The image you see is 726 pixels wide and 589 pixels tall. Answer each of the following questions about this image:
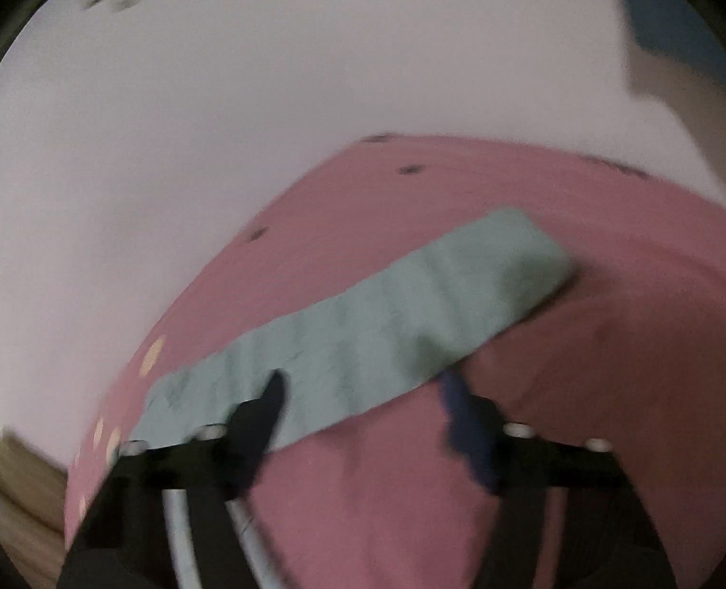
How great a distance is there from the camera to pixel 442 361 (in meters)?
0.206

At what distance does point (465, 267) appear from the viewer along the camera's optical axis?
9.67 inches

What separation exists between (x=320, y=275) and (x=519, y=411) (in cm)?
28.3

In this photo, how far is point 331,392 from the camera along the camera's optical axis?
0.241m

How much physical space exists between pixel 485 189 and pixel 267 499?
0.404 m

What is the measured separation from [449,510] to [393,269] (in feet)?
0.741

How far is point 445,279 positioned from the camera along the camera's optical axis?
0.250 m

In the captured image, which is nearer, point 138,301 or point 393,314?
point 393,314

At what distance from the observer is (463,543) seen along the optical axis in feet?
0.395

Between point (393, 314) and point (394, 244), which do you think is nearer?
point (393, 314)

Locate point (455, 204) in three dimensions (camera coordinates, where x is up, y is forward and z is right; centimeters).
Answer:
(10.8, 32.7, 11.0)

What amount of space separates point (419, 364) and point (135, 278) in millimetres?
742

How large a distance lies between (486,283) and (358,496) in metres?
0.194

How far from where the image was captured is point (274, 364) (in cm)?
29.3

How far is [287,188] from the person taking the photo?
71.9cm

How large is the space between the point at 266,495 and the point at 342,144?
0.799 m

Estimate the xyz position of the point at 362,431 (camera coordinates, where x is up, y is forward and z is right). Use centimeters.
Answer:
(-10.5, 20.9, -0.1)

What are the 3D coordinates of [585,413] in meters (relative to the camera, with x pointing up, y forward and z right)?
(-0.071, 0.128, 0.135)

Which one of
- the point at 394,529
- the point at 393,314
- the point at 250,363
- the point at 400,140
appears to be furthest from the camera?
the point at 400,140

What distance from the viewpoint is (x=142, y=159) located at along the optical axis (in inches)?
19.34

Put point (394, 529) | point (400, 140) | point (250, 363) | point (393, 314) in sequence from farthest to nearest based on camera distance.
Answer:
point (400, 140)
point (250, 363)
point (393, 314)
point (394, 529)

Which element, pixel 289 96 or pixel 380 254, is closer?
pixel 380 254

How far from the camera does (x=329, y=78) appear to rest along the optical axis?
23.76 inches
